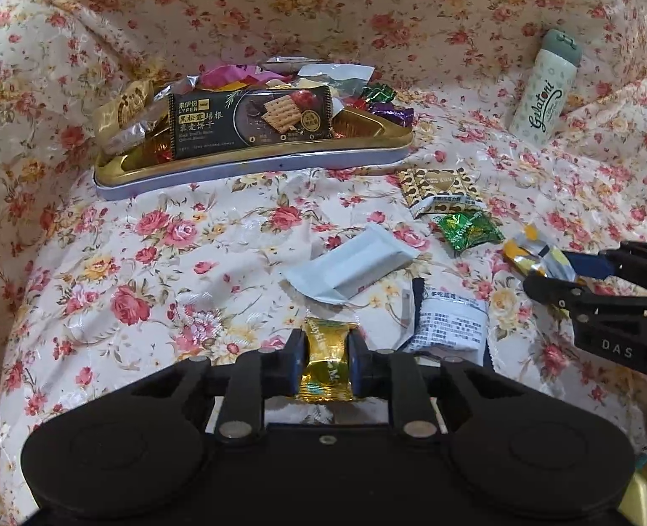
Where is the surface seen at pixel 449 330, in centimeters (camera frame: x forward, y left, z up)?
(15.2, -6.6, -3.6)

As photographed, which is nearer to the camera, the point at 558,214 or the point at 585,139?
the point at 558,214

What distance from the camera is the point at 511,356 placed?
16.6 centimetres

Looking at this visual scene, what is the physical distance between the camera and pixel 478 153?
300mm

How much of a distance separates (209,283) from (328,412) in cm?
10.5

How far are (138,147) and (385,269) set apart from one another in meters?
0.227

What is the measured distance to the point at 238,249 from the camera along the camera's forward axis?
0.207m

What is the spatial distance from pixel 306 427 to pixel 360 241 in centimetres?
14.1

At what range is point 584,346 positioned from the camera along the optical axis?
0.126 m

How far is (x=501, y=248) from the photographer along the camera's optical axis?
0.728 feet

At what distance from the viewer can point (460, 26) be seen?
293mm

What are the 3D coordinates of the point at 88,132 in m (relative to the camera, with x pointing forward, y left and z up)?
(0.244, 0.252, 0.139)

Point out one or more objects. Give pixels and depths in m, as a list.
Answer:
- gold-wrapped candy (326,347): 0.137 m
- green candy (469,229): 0.216 m
- leopard-print packet (444,187): 0.236 m
- white packet (356,263): 0.180 m
- gold tin tray (242,158): 0.232 m
- black-and-white packet (448,326): 0.154 m

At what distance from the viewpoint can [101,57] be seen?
9.22 inches

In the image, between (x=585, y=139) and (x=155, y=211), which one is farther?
(x=585, y=139)

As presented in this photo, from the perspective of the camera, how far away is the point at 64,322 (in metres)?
0.152

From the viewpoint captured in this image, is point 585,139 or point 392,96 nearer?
point 392,96

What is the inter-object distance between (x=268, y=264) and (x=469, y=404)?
6.16 inches
